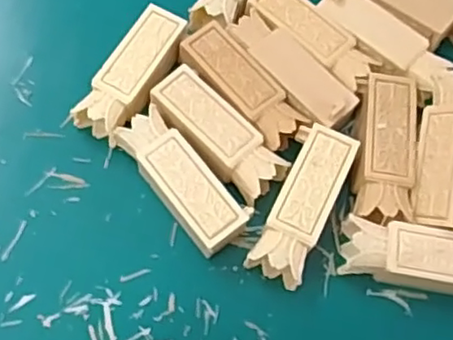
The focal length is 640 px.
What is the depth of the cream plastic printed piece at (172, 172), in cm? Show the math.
Opposite edges: (133, 117), (233, 239)
True size ≈ 6.3 cm
Apparent size = √((233 - 133)² + (239 - 117)²) = 158 px
Distance = focal length · true size / apparent size = 640 · 6.3 / 158 = 25.5 cm
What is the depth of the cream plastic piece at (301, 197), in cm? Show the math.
Opposite edges: (340, 132), (268, 278)
True size ≈ 6.4 cm
Apparent size = √((340 - 268)² + (278 - 132)²) = 163 px
Distance = focal length · true size / apparent size = 640 · 6.4 / 163 = 25.1 cm
